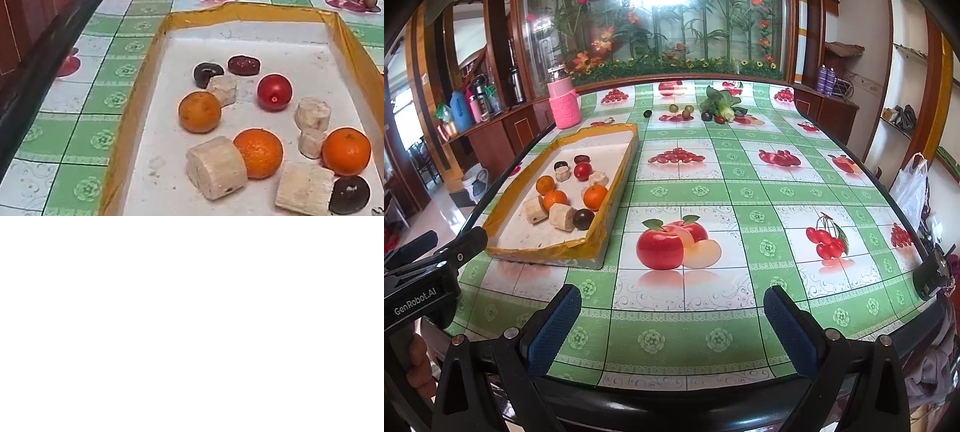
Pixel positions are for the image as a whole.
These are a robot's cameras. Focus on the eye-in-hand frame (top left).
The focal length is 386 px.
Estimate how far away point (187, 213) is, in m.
0.241
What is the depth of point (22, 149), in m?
0.281
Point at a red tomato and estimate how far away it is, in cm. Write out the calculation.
Location: (275, 92)
Opposite edges: (272, 111), (276, 74)
Span in the image = sqrt((276 - 272)^2 + (111 - 74)^2) = 37 px
Actual span ≈ 3.2 cm
Distance = focal length * actual span / span in the image = 386 * 3.2 / 37 = 33.4 cm
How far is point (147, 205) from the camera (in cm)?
24.4
